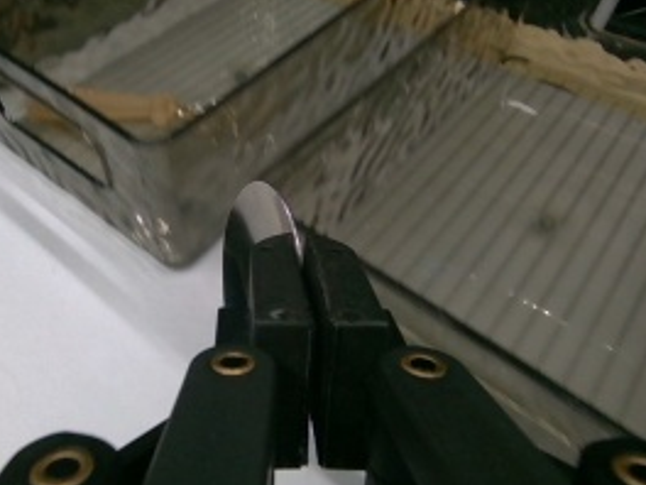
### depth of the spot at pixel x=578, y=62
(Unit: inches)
13.2 inches.

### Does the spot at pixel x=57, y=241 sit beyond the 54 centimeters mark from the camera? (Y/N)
N.

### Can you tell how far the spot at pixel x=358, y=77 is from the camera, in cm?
28.0 centimeters.

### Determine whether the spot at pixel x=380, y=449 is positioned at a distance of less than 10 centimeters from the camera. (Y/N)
Y.

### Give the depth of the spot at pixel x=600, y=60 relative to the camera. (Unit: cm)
33.0 centimeters.

